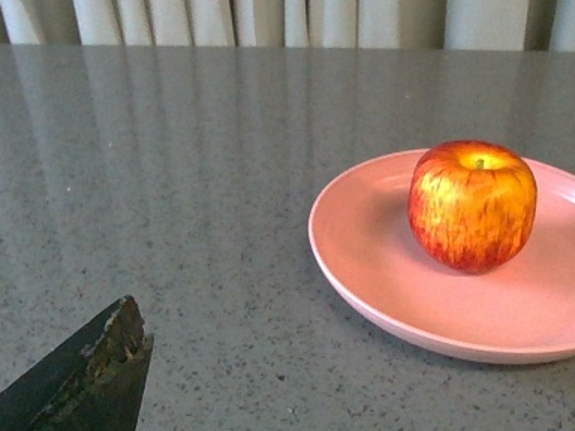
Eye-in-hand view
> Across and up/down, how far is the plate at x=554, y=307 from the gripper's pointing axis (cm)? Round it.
Right 11 centimetres / down 15 centimetres.
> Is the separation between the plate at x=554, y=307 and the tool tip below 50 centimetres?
Yep.
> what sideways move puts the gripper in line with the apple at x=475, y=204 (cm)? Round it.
Right 7 centimetres.
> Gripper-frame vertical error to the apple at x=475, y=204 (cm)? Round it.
Down 10 centimetres.
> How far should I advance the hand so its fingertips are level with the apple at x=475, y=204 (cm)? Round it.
Approximately 18 centimetres.
